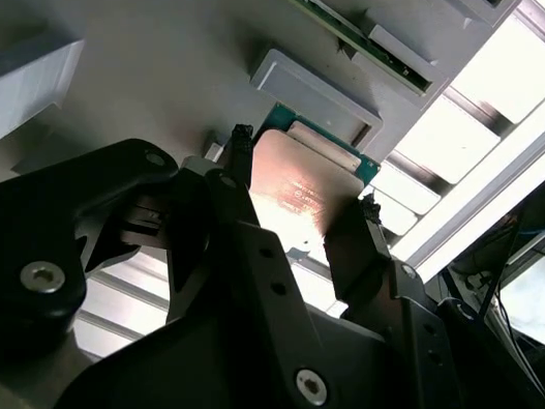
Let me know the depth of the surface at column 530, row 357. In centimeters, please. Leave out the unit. 150.4
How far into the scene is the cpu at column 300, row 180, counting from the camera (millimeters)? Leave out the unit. 145
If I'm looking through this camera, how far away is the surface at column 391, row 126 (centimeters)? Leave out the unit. 18.9
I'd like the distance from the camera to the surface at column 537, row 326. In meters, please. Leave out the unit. 1.307
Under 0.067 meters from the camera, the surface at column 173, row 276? no
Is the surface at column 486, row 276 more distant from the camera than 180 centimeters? no
